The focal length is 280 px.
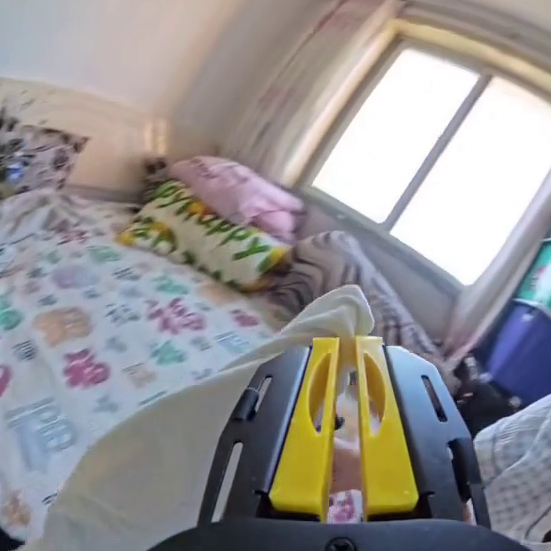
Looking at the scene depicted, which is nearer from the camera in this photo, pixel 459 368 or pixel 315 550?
pixel 315 550

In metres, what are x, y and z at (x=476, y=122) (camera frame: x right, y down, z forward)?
(1.264, -1.140, 1.470)

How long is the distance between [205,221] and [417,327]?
4.161 ft

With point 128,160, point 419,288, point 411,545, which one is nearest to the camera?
point 411,545

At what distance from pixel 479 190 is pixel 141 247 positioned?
202.9 centimetres

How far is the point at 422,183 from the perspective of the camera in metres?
1.670

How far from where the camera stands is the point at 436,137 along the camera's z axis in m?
1.639

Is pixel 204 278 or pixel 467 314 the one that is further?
pixel 204 278

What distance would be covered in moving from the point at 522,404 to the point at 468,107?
1.912 m

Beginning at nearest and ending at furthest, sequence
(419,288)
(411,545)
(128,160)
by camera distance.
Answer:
1. (411,545)
2. (419,288)
3. (128,160)

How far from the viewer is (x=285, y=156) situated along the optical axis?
1.980 m

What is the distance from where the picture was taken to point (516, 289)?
960mm

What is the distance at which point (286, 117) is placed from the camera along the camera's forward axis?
1954mm

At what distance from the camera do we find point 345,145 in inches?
79.53

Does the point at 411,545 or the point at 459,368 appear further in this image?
the point at 459,368

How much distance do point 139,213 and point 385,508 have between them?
1.899 m

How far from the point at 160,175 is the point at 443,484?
224.5 centimetres

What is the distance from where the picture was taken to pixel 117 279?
1.110m

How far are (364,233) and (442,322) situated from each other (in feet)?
2.435

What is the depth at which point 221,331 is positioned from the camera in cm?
110.2

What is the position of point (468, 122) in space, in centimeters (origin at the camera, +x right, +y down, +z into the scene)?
(121.5, -113.6, 149.9)

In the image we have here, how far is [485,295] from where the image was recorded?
3.542 ft

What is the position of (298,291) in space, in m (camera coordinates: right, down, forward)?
(0.128, 0.089, 1.589)
